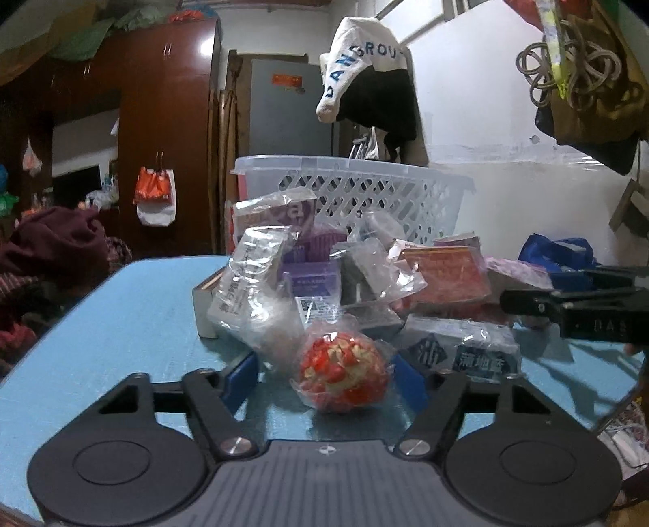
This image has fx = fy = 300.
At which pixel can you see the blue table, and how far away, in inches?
(x=134, y=300), 10 in

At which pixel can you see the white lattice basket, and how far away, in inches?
(x=364, y=189), 12 in

